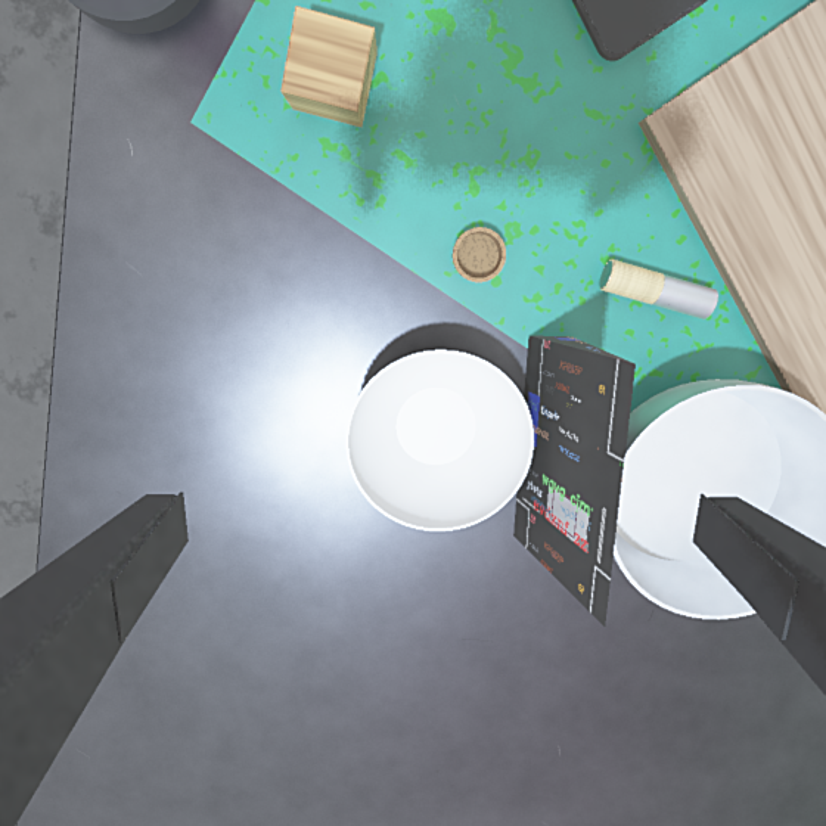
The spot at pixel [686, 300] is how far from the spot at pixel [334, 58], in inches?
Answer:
9.1
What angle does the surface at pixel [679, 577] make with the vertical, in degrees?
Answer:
18
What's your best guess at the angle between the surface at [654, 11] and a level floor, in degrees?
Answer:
0
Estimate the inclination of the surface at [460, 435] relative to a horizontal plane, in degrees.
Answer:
0
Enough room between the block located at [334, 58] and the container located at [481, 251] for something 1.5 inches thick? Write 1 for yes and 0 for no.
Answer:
1
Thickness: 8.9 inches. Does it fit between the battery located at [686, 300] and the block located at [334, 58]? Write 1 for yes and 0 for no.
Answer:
0
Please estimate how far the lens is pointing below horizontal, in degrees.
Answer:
76
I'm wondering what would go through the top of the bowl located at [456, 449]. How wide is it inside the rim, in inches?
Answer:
4.1
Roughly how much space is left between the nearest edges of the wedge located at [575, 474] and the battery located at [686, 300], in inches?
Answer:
1.2
